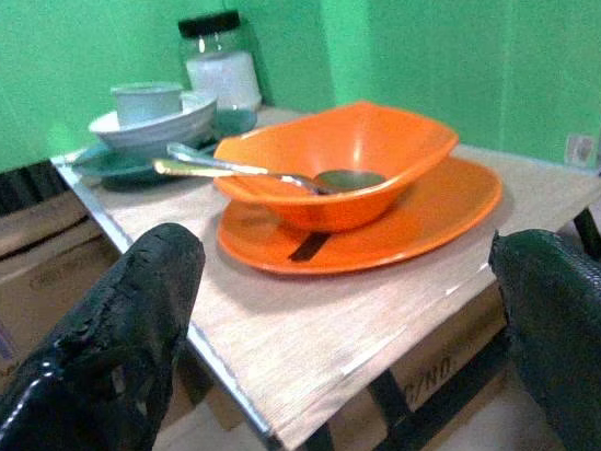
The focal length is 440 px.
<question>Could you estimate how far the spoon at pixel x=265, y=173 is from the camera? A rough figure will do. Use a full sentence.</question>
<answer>The camera's distance to the spoon at pixel x=265, y=173 comes out to 364 mm.</answer>
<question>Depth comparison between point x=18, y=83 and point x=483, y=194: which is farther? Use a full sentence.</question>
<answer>Of point x=18, y=83 and point x=483, y=194, the one sitting further away is point x=18, y=83.</answer>
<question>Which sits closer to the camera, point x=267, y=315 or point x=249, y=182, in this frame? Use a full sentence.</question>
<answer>Between point x=267, y=315 and point x=249, y=182, the one more in the foreground is point x=267, y=315.</answer>
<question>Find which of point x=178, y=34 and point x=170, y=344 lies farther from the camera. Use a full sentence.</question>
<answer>From the camera's viewpoint, the farther of point x=178, y=34 and point x=170, y=344 is point x=178, y=34.</answer>
